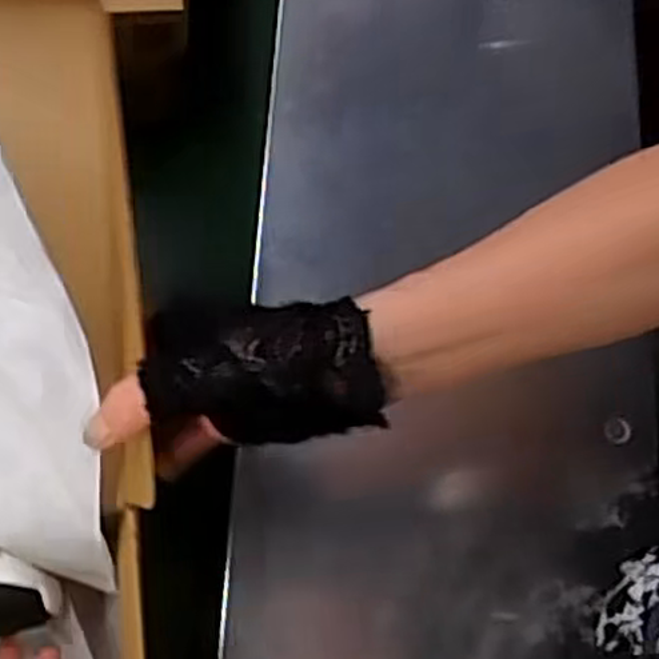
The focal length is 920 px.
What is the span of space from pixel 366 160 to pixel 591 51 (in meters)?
0.164

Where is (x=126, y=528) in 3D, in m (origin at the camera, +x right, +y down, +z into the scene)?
(-0.092, 0.090, 0.400)

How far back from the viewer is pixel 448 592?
676 millimetres

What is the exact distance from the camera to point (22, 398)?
0.380m

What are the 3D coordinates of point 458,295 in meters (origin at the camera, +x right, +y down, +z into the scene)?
(0.050, -0.013, 0.385)

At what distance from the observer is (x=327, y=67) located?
0.621 m

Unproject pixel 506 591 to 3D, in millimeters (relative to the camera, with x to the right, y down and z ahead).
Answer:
(113, 172, 617)

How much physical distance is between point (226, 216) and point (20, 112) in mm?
231

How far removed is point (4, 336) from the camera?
1.220ft

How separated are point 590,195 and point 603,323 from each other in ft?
0.175

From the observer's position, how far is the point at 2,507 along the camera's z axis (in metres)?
0.390

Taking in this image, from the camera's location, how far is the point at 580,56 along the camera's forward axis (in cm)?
63.2

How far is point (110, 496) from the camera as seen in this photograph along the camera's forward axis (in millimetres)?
401

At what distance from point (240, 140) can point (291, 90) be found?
2.27 inches

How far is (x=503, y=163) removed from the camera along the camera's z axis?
0.605 metres

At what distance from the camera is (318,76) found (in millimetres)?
612
